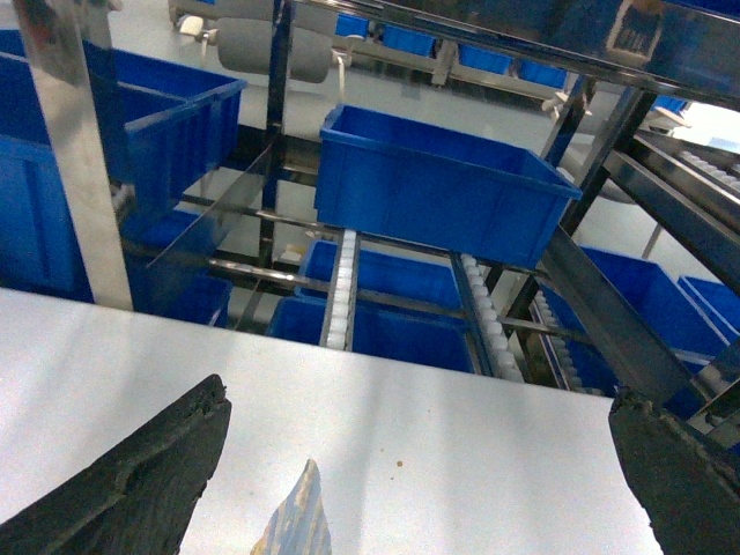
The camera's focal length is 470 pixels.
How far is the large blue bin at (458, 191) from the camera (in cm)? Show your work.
Real size ≈ 44.2 cm
Edge pixels: (320, 160), (560, 215)
Size in the image = sqrt((560 - 320)^2 + (215 - 160)^2) = 246 px
Distance = focal length * real size / size in the image = 470 * 44.2 / 246 = 84.4 cm
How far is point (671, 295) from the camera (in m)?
1.32
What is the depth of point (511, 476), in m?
0.40
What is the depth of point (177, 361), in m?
0.42
